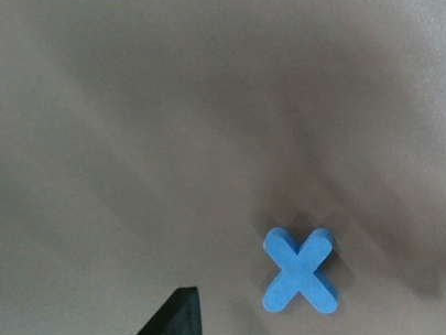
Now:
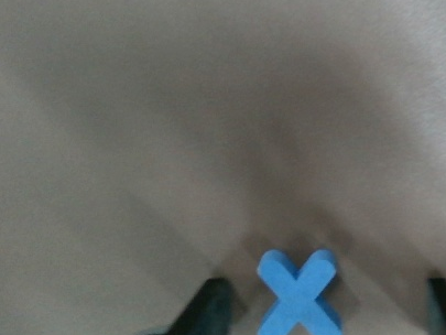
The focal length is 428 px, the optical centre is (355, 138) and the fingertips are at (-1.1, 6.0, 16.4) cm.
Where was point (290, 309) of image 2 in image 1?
[291, 280]
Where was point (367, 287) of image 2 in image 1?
[363, 262]
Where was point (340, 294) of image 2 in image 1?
[337, 269]
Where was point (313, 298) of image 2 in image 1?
[312, 271]
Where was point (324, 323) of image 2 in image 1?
[322, 293]
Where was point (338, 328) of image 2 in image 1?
[334, 299]
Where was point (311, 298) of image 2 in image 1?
[310, 270]
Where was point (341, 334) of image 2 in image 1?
[337, 304]
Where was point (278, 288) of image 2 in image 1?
[280, 261]
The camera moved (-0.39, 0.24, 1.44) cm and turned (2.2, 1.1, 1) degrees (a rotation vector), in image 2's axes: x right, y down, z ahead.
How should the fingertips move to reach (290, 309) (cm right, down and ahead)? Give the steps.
Match in image 1: (291, 280)
Lens distortion: small, but there's too little parallax to triangulate reliably
Estimated depth ≈ 14.5 cm
Right of the camera = (x - centre x) * depth / focal length = (290 - 355) * 14.5 / 428 = -2.2 cm
Down from the camera = (y - centre y) * depth / focal length = (309 - 138) * 14.5 / 428 = 5.8 cm
Offset = (right, down, depth) - fingertips = (-2.2, 5.8, 14.5) - (-1.1, 6.0, 16.4) = (-1.1, -0.2, -1.9) cm
Would closing now pinch that exact spot? yes
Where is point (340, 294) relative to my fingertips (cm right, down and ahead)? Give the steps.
Match in image 1: (337, 269)
Lens distortion: small
Without the rotation = (337, 269) rotated by (-2.2, -1.1, -1) degrees = (331, 288)
Shift in x = 331 - 340 = -9 px, too small to triangulate
Estimated depth ≈ 15.1 cm
Right of the camera = (x - centre x) * depth / focal length = (340 - 355) * 15.1 / 428 = -0.5 cm
Down from the camera = (y - centre y) * depth / focal length = (294 - 138) * 15.1 / 428 = 5.5 cm
Offset = (right, down, depth) - fingertips = (-0.5, 5.5, 15.1) - (-1.1, 6.0, 16.4) = (0.6, -0.5, -1.3) cm
Would closing now pinch that exact spot? yes
